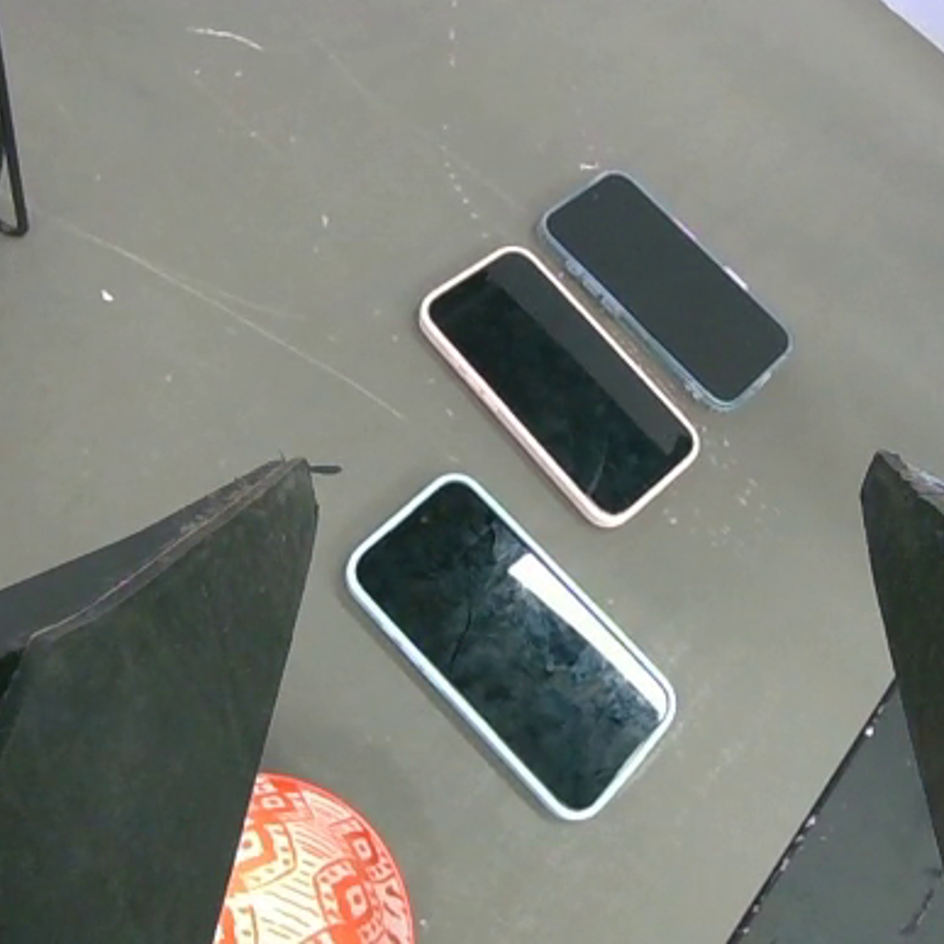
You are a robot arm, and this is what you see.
Before grasping the red patterned bowl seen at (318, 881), should you move the gripper right? Return a boolean. Answer: false
